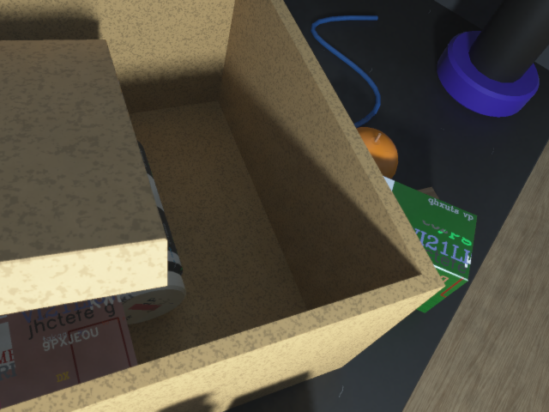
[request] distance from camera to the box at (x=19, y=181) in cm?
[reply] 22.8
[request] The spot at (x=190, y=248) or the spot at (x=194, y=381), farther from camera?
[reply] spot at (x=190, y=248)
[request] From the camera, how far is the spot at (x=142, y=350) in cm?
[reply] 38.0
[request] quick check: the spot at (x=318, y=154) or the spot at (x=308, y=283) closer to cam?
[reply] spot at (x=318, y=154)
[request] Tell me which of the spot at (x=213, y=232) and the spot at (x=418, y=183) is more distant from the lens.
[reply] spot at (x=418, y=183)
